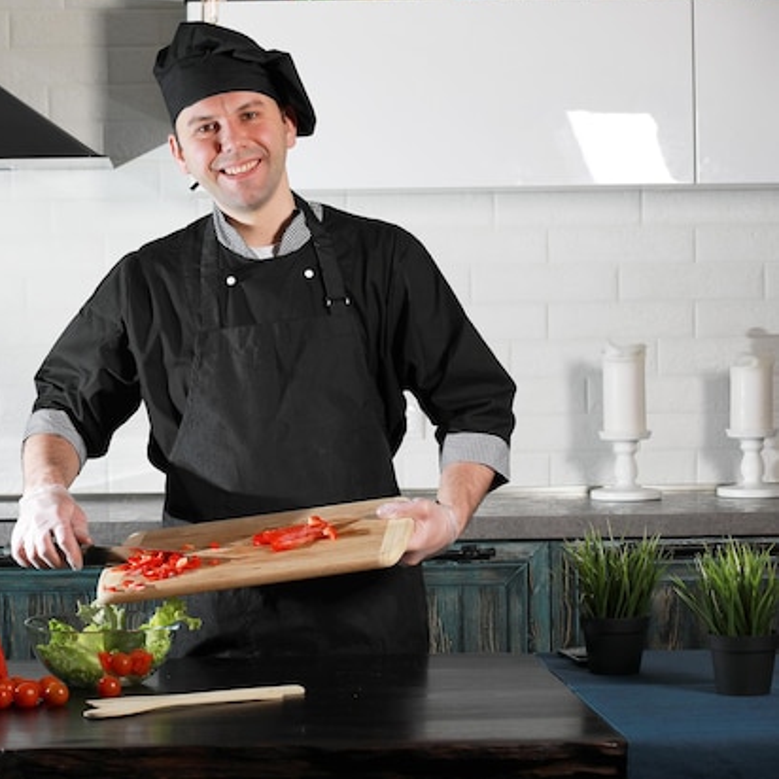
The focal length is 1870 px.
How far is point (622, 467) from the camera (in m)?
5.078
